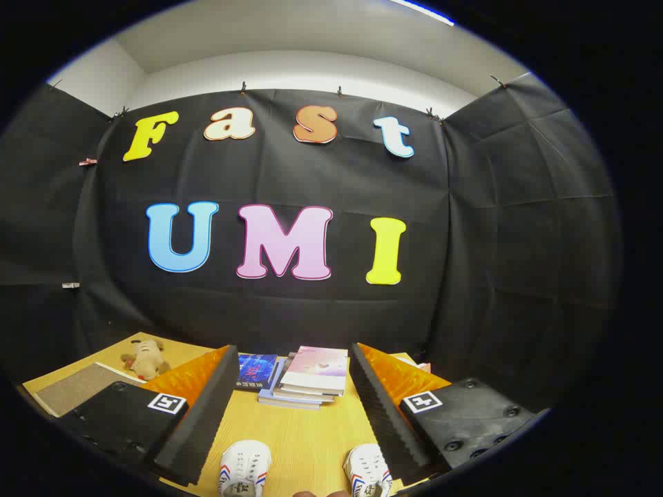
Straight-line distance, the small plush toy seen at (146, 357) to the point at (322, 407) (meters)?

0.551 m

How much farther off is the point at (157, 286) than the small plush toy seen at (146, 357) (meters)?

0.306 m

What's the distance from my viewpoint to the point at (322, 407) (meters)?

0.437 m

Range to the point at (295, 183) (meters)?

0.843 m

